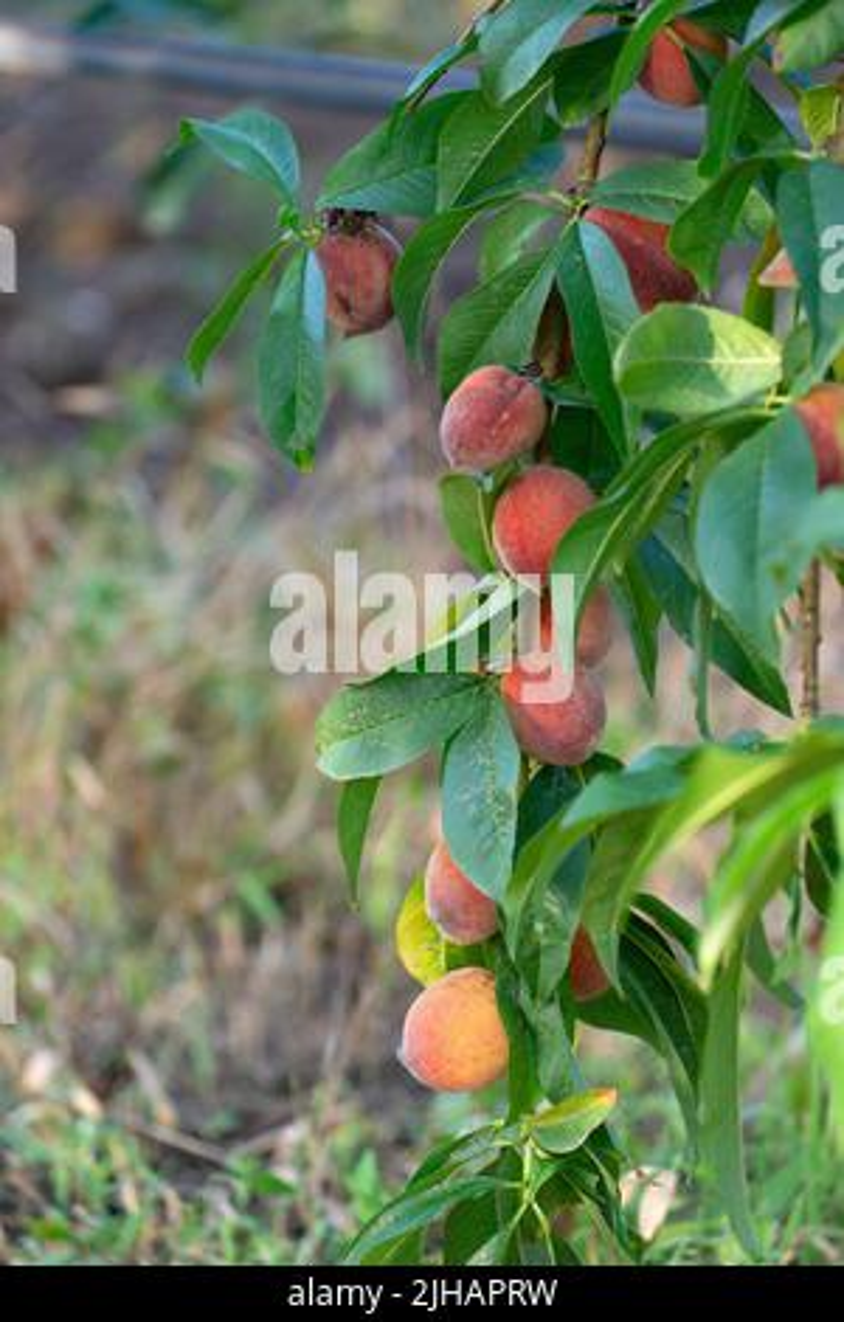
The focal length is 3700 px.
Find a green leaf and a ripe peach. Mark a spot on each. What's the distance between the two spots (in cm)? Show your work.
Green leaf: at (727, 1104), depth ≈ 163.8 cm
Ripe peach: at (457, 1033), depth ≈ 170.2 cm
Gap across the image ≈ 12.2 cm
Depth gap = 170.2 - 163.8 = 6.4 cm
Total distance = √(gap across the image² + depth gap²) = √(12.2² + 6.4²) = 13.8 cm
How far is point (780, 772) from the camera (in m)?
1.338
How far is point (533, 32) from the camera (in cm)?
160.6
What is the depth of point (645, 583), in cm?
173.5
